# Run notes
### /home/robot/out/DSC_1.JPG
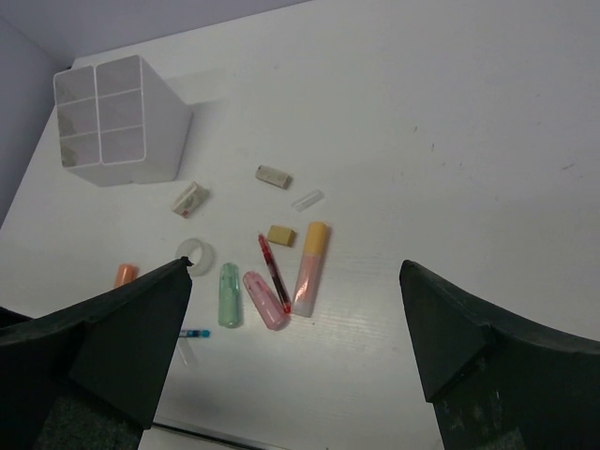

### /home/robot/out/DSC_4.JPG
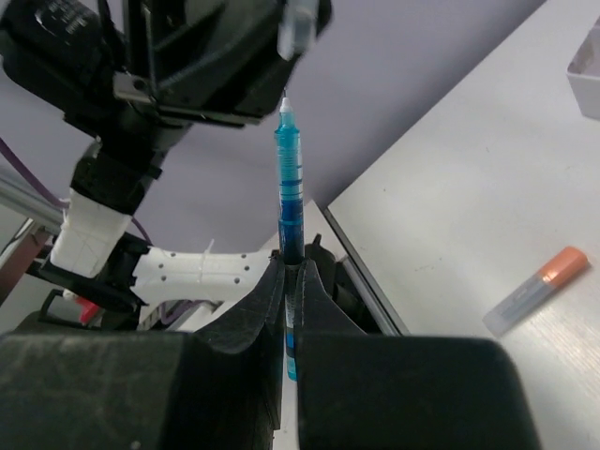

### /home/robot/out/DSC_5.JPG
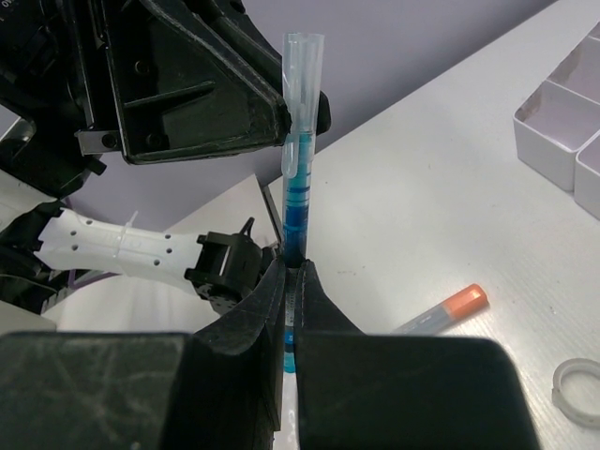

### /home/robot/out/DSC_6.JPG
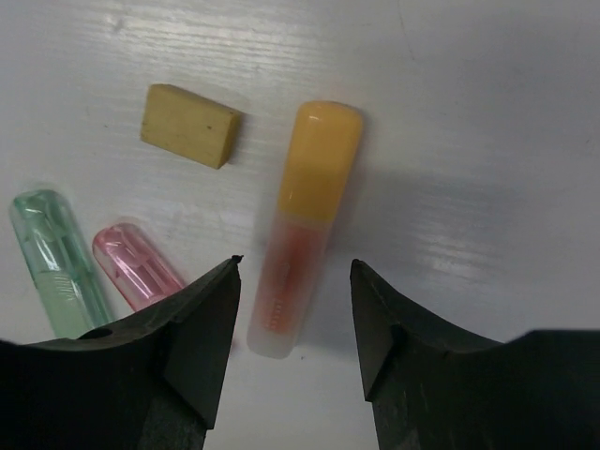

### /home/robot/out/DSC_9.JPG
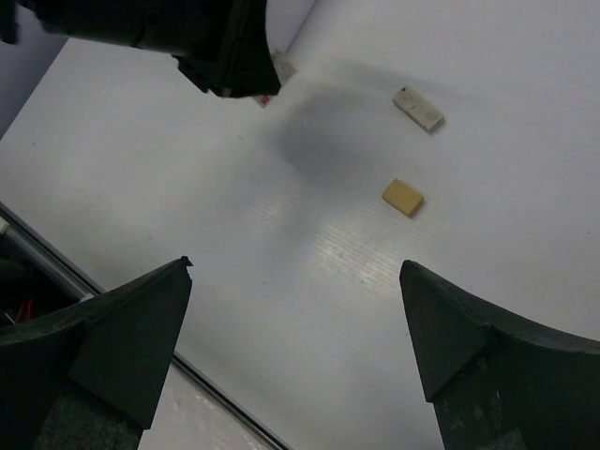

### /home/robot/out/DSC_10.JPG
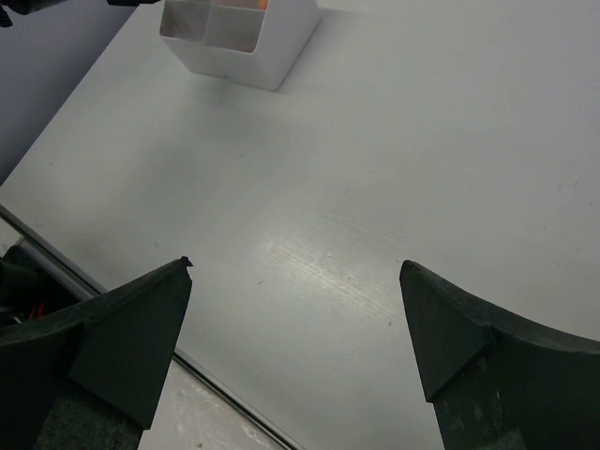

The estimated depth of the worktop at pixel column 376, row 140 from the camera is 42.5 cm.
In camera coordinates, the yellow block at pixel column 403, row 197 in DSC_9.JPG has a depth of 33.7 cm.
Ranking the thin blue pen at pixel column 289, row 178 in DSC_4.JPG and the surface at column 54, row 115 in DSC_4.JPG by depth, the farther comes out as the surface at column 54, row 115 in DSC_4.JPG.
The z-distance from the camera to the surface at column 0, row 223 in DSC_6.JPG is 17.4 cm.
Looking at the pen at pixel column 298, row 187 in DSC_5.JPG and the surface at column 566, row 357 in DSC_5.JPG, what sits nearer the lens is the pen at pixel column 298, row 187 in DSC_5.JPG.
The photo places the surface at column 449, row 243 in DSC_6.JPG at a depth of 15.3 cm.
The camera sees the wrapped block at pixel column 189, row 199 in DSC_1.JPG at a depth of 55.0 cm.
